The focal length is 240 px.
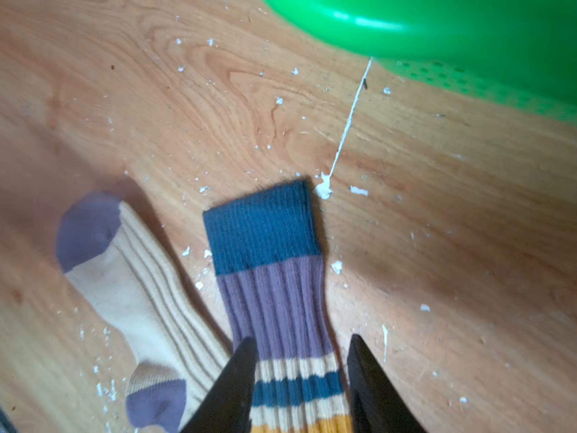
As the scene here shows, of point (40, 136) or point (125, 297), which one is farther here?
point (40, 136)

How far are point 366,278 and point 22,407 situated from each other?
14.07 inches

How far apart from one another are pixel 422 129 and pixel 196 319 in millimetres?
183

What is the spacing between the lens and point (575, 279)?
0.10 metres

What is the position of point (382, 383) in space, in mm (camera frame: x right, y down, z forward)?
(27, 45, 70)

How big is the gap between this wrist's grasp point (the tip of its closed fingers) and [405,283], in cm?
6.8

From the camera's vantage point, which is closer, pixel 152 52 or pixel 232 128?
pixel 232 128

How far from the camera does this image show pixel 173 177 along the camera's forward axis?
18.3cm

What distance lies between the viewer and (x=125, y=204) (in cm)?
18.3

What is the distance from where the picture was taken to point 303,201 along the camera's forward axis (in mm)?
140

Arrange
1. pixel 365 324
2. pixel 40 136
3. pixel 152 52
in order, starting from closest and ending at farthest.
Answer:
pixel 365 324 → pixel 152 52 → pixel 40 136

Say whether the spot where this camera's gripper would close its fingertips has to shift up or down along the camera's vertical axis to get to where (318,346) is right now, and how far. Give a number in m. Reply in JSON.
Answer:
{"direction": "down", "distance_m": 0.023}

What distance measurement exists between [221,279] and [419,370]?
126 millimetres

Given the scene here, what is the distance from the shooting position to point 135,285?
7.50 inches

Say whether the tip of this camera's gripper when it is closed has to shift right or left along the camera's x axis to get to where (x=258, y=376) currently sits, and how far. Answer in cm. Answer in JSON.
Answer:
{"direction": "left", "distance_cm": 2.5}

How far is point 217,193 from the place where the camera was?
17.0 cm

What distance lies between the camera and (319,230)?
0.479 ft

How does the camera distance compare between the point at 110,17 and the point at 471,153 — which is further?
the point at 110,17

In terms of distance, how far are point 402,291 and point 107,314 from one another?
0.707ft

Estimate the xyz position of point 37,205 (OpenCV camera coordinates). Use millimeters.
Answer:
(-231, -9, 239)

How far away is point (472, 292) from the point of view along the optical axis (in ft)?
0.39

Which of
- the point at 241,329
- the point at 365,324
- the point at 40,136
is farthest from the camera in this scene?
the point at 40,136

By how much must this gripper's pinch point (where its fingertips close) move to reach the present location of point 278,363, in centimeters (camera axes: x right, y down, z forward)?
(-1.2, 3.6, 5.7)

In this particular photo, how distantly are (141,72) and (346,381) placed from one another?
0.804 feet

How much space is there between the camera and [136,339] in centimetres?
19.9

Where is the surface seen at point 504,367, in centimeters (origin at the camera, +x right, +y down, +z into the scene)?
(10.7, 6.9, 11.5)
